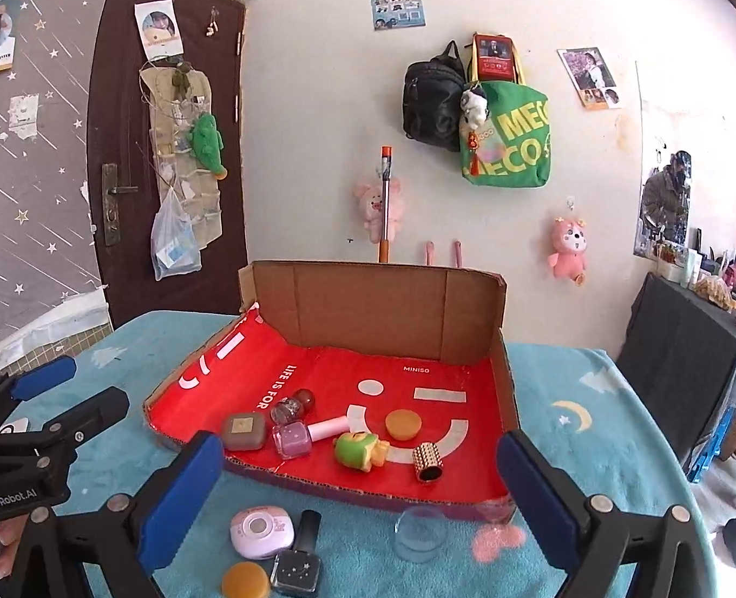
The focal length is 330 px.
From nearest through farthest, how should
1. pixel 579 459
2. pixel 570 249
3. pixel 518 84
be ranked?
1. pixel 579 459
2. pixel 518 84
3. pixel 570 249

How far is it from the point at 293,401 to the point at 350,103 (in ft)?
4.143

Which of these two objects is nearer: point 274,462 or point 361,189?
point 274,462

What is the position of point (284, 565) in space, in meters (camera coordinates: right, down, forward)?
(-0.058, 0.186, 0.173)

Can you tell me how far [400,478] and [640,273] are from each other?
4.710 ft

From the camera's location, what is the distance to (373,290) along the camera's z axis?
0.452 m

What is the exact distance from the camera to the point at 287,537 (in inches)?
7.77

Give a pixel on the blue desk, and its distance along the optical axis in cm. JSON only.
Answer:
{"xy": [602, 406], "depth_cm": 35.6}

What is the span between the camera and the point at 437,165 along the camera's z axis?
120.4 centimetres

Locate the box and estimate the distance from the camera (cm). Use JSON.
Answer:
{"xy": [507, 395], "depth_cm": 29.4}

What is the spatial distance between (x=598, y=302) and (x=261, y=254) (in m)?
1.571

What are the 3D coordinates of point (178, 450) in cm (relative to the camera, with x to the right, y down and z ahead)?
(-20.2, 15.5, 28.3)

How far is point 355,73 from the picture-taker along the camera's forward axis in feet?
3.760

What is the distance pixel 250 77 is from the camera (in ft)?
4.109

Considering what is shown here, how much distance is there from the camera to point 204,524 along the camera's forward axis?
0.696 ft

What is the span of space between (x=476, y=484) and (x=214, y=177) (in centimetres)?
136.4

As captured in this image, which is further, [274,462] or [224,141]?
[224,141]

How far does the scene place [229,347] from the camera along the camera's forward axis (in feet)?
1.402

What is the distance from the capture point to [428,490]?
10.11 inches
